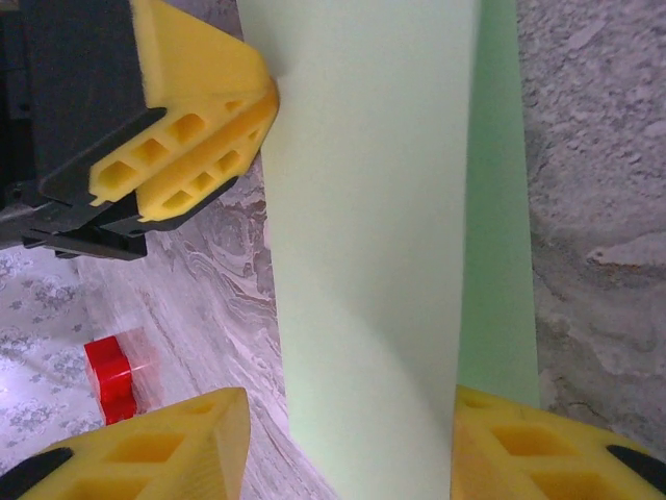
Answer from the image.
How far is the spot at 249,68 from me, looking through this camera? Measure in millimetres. 123 mm
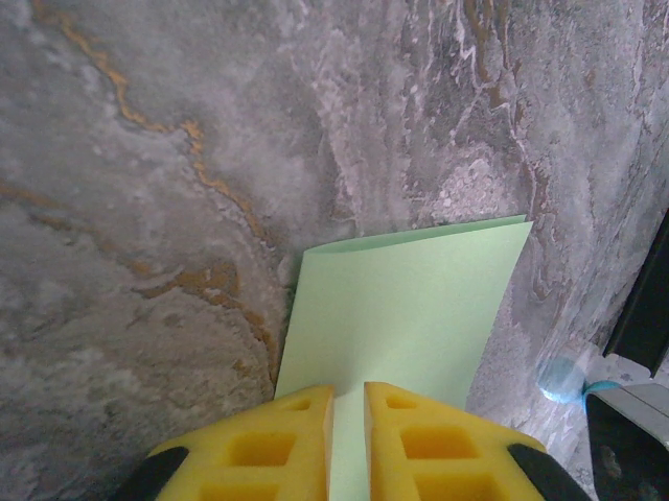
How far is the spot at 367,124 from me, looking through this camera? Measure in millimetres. 72 mm
